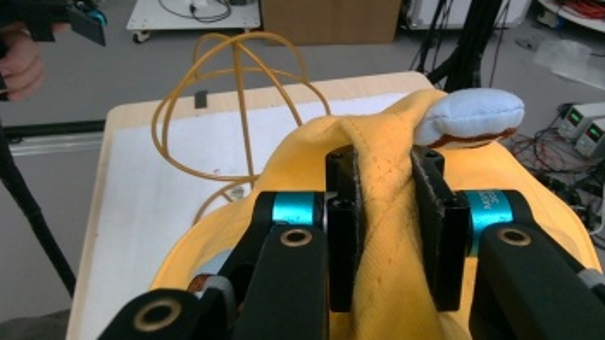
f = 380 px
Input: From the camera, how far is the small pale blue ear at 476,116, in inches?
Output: approx. 4.7 inches
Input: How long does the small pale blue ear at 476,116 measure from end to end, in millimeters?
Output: approx. 32 millimeters
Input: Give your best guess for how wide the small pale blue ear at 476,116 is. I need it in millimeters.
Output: approx. 18 millimeters
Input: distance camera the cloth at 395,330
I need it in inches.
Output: approx. 2.9 inches
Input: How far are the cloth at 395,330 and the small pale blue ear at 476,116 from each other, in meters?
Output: approx. 0.073 meters
